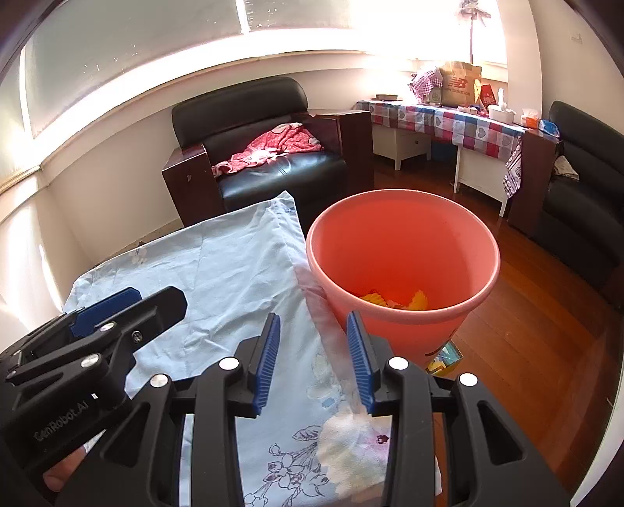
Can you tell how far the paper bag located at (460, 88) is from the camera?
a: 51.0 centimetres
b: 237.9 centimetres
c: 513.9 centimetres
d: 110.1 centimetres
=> d: 110.1 centimetres
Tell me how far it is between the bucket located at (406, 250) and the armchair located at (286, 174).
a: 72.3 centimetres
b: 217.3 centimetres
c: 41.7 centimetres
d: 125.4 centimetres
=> a: 72.3 centimetres
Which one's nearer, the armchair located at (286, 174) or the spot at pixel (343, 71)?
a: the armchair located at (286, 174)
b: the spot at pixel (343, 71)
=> a: the armchair located at (286, 174)
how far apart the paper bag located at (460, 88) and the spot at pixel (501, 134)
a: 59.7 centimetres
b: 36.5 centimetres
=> a: 59.7 centimetres
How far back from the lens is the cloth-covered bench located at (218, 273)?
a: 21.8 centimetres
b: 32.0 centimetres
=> b: 32.0 centimetres
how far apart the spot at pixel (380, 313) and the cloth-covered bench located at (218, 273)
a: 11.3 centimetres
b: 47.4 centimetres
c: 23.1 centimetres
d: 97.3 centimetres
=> c: 23.1 centimetres
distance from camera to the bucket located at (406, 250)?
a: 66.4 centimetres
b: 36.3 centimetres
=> b: 36.3 centimetres
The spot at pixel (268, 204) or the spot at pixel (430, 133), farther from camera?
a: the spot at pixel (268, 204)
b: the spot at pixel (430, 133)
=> b: the spot at pixel (430, 133)
